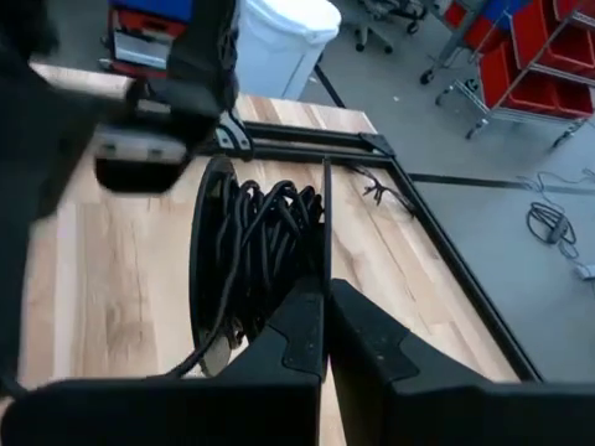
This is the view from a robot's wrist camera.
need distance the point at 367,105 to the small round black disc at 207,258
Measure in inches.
110.9 inches
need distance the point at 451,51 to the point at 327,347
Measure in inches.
146.4 inches
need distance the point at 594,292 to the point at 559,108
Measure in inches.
61.2 inches
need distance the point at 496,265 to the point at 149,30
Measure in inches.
81.9 inches
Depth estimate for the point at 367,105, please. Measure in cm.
276.7 centimeters
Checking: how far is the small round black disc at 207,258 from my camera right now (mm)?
118 millimeters
